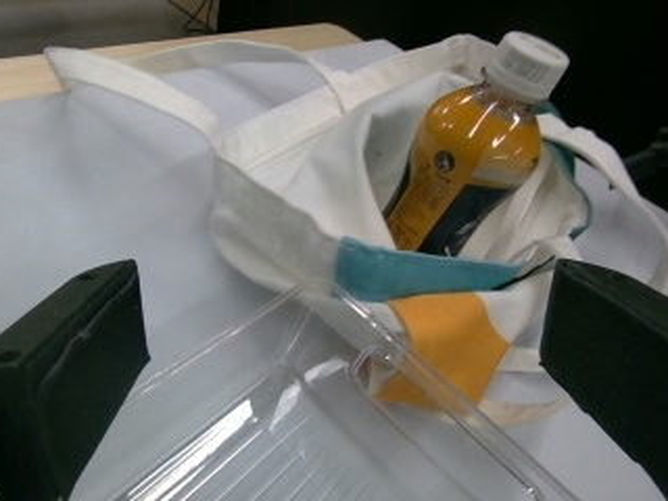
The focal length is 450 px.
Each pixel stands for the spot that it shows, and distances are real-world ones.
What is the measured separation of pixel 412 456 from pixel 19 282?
0.224 m

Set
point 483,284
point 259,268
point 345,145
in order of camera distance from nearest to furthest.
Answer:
point 483,284
point 259,268
point 345,145

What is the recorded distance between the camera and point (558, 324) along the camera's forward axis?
0.303ft

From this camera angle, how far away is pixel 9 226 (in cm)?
24.6

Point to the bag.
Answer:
(293,197)

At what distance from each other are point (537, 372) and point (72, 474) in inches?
11.42

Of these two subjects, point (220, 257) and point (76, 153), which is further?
point (76, 153)

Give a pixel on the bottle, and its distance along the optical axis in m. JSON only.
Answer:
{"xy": [464, 157], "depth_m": 0.212}

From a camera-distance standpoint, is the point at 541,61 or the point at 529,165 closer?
the point at 541,61

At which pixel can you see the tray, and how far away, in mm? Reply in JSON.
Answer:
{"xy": [314, 416], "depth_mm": 231}

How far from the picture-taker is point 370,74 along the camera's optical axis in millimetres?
403

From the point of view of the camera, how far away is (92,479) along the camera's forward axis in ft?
0.589

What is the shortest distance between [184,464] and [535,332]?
0.789 ft

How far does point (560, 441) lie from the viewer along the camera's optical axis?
26.8cm

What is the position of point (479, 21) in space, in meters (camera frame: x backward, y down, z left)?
(-0.869, -0.429, -0.270)

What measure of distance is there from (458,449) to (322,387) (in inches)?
3.08

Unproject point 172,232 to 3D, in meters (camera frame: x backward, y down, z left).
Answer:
(-0.282, -0.011, 0.104)

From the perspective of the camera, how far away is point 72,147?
11.98 inches

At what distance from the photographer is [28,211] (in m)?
0.256

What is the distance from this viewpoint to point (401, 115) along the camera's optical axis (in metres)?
0.298
